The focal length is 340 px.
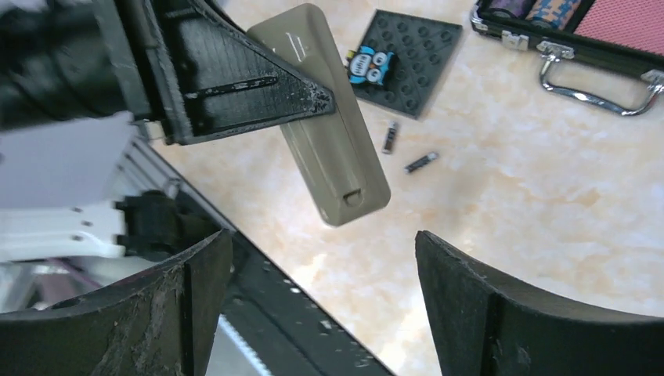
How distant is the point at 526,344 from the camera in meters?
0.067

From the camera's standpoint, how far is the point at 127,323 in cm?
7.1

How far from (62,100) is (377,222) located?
0.339 metres

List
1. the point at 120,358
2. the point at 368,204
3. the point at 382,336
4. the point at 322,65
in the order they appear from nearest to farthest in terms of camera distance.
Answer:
the point at 120,358, the point at 322,65, the point at 368,204, the point at 382,336

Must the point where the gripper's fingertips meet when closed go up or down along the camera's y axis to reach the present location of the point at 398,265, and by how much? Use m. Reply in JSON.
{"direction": "down", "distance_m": 0.071}

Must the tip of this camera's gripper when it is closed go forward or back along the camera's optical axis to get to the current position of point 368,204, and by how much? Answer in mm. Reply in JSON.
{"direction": "forward", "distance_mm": 69}

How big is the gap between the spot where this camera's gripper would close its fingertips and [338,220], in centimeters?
7.1

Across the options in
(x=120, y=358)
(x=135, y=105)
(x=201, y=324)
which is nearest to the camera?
(x=120, y=358)

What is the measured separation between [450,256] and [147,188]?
679mm

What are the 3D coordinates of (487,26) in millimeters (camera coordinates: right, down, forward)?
(177, -187, 382)

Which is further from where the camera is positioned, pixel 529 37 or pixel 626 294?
pixel 529 37

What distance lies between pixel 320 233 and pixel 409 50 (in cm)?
27.4

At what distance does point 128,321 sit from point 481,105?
1.374 ft

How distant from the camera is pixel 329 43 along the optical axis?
0.191m

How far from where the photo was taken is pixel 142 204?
1.475 ft

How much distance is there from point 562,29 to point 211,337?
0.425m

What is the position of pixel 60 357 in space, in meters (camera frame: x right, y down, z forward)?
(-0.044, 0.027, 0.054)

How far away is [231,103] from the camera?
183 millimetres

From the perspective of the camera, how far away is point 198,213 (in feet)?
1.883

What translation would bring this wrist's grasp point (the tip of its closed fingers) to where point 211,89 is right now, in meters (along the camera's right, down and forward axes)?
(-0.060, -0.074, 0.029)

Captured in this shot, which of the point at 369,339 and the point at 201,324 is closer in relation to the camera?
the point at 201,324

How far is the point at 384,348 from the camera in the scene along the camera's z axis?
1.321ft

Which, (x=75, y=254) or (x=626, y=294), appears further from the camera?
(x=75, y=254)

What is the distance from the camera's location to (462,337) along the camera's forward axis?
98mm

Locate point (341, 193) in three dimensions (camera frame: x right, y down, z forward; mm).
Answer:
(5, 2, 212)

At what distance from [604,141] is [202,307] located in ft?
1.320

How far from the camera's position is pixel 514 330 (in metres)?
0.071
